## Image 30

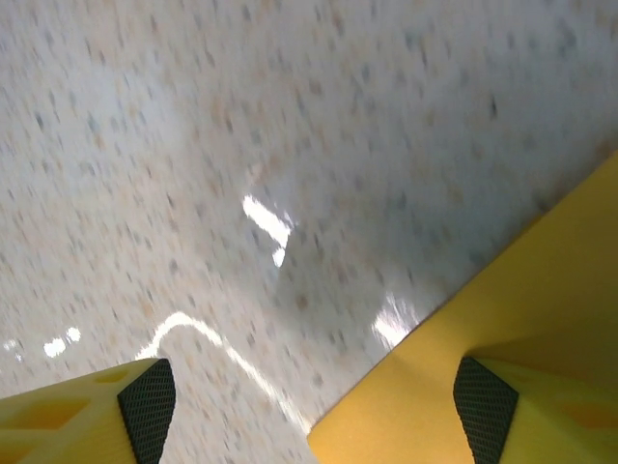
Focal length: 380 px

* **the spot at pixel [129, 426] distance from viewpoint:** 7.2 centimetres
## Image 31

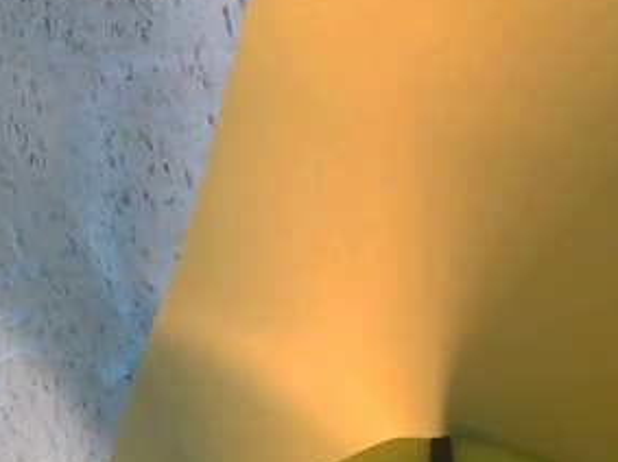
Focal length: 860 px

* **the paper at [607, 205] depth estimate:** 6.7 centimetres
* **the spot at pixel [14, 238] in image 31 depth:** 22.4 centimetres
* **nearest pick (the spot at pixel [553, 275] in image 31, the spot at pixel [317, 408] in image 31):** the spot at pixel [553, 275] in image 31
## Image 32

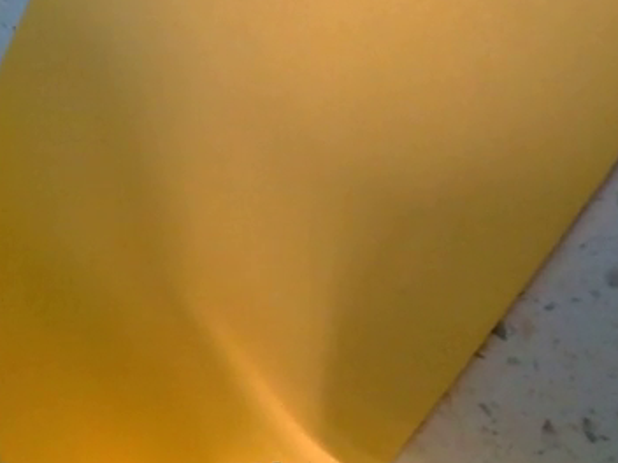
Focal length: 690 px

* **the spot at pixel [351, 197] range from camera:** 9.1 centimetres
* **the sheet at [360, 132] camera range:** 8.8 centimetres
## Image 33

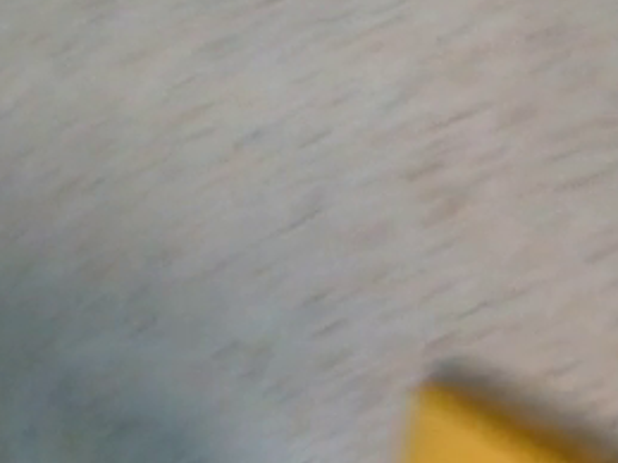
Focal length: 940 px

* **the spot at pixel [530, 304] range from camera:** 16.9 centimetres
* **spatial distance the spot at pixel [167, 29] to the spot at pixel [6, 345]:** 13.5 centimetres
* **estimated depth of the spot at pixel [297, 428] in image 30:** 12.1 centimetres
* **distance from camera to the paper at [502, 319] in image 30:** 8.4 centimetres
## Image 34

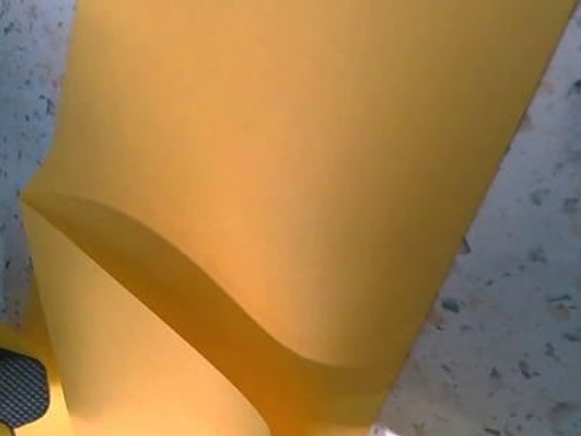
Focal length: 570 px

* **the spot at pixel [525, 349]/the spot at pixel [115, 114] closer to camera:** the spot at pixel [525, 349]
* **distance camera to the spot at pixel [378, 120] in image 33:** 20.1 centimetres
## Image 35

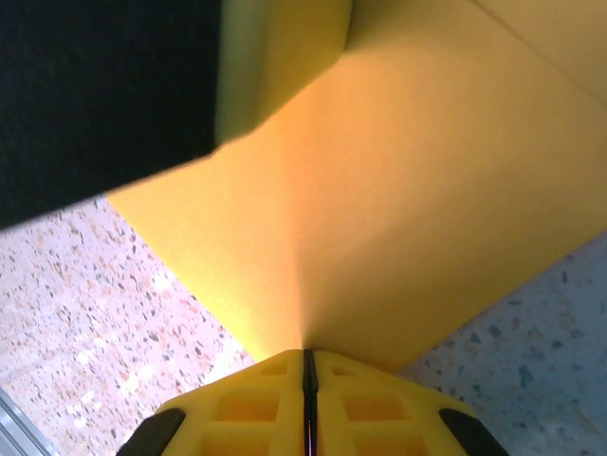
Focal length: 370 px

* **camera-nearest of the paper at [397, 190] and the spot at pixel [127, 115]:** the spot at pixel [127, 115]
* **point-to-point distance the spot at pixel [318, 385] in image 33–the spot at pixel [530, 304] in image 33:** 6.3 centimetres
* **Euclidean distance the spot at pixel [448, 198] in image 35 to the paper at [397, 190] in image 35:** 0.9 centimetres
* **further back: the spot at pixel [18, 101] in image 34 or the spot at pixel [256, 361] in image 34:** the spot at pixel [18, 101] in image 34
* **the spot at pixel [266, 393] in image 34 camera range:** 11.1 centimetres
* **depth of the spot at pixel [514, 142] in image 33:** 17.3 centimetres
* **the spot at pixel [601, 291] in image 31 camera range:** 7.0 centimetres
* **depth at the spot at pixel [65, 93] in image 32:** 12.5 centimetres
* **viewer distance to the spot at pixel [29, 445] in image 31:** 27.8 centimetres
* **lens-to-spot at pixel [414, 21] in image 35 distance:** 6.1 centimetres
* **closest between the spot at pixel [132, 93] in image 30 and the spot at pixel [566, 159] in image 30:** the spot at pixel [566, 159] in image 30
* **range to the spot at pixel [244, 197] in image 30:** 10.6 centimetres
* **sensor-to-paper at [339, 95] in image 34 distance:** 9.7 centimetres
